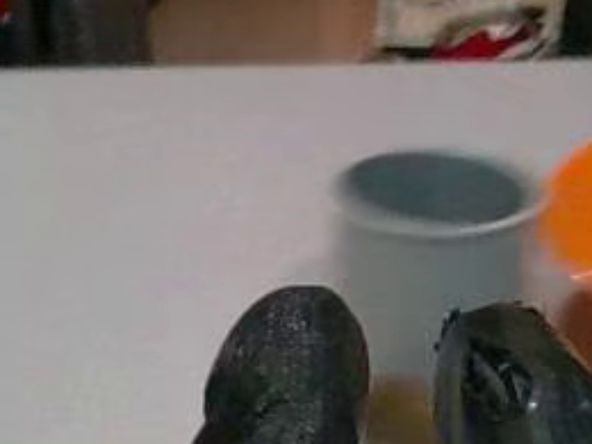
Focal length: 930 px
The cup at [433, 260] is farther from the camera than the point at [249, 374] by 0.23 metres.
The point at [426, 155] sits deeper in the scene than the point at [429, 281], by 0.06 metres.
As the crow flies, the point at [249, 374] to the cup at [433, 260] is 0.23 metres.
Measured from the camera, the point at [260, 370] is 0.08 metres away.
